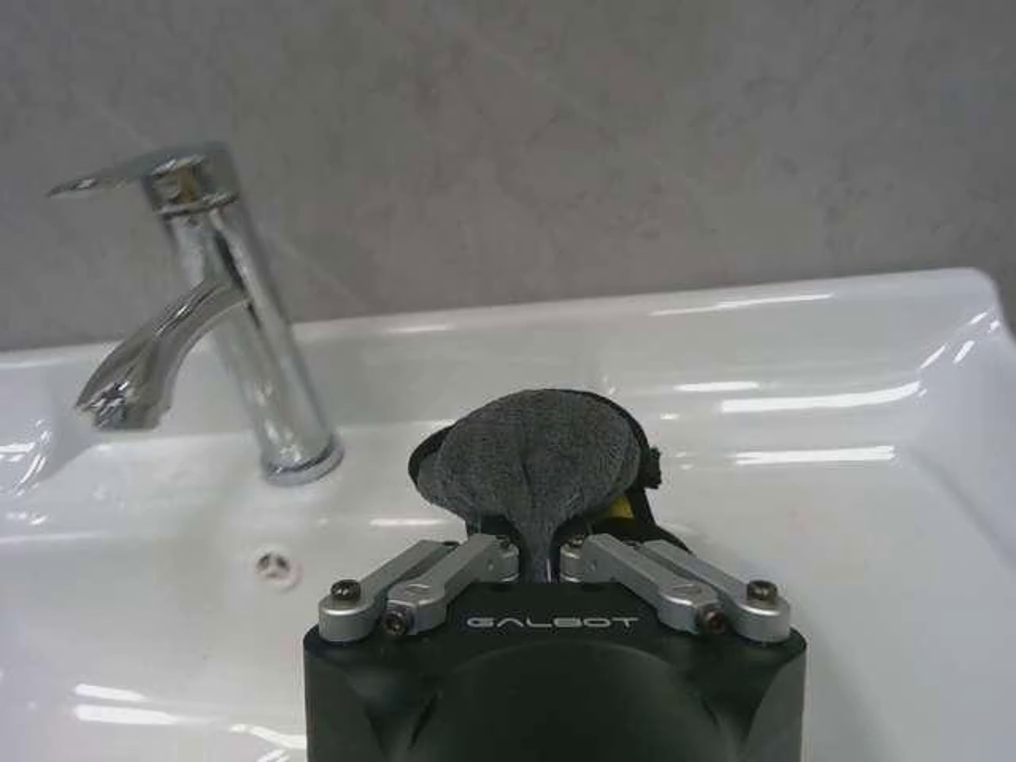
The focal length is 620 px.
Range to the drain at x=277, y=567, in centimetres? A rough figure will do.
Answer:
Roughly 34 cm from the viewpoint.
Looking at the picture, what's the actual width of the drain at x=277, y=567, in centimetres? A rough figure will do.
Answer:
Around 3 cm across.
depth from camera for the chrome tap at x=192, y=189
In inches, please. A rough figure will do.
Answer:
The camera is 11 in from the chrome tap at x=192, y=189.
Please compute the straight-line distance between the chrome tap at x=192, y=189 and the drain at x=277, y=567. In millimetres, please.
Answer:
Around 201 mm, point to point.
